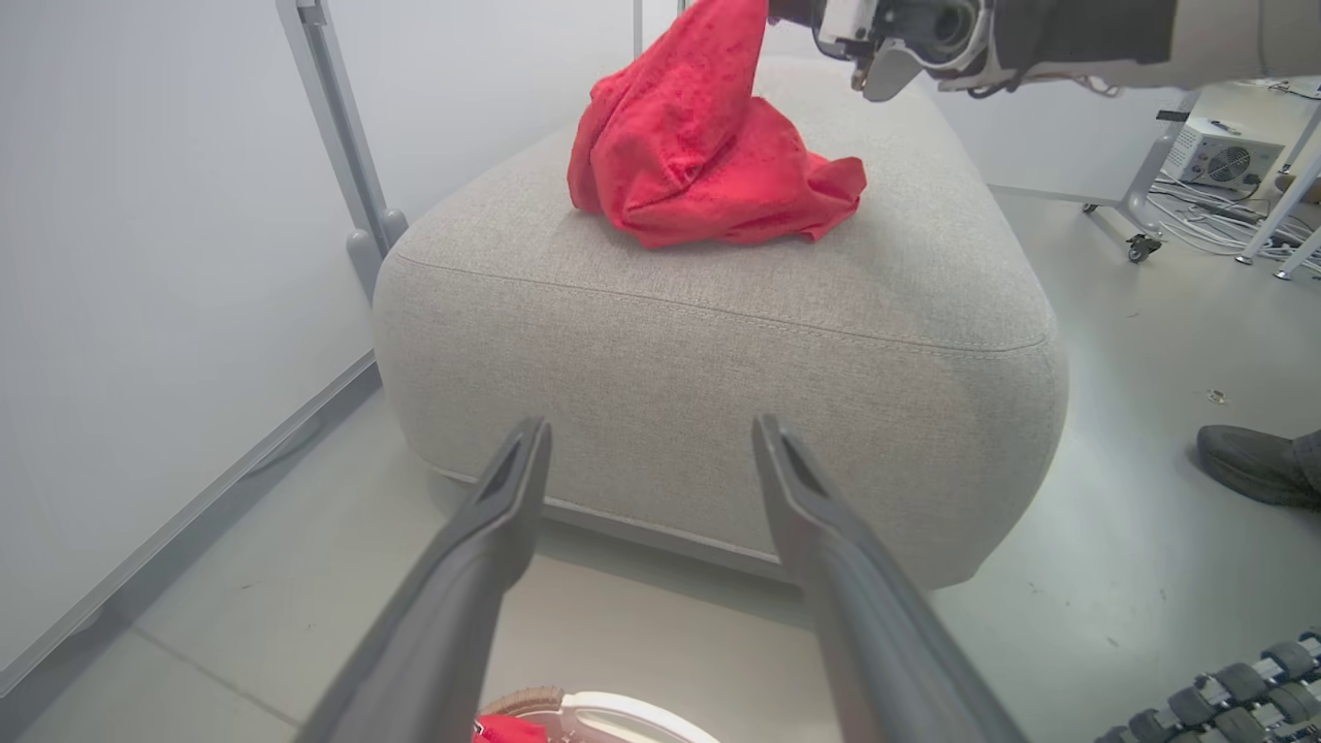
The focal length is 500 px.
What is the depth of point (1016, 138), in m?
1.210
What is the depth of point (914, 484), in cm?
34.0
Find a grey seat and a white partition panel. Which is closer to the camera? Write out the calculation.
Grey seat: at (721, 351), depth ≈ 33.6 cm
White partition panel: at (155, 257), depth ≈ 44.9 cm
Comparison: 33.6 < 44.9
Closer to the camera: grey seat
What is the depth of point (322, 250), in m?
0.626
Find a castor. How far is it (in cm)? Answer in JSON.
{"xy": [1139, 249], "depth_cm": 112.6}
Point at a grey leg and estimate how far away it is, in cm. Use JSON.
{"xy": [351, 186], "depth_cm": 64.7}
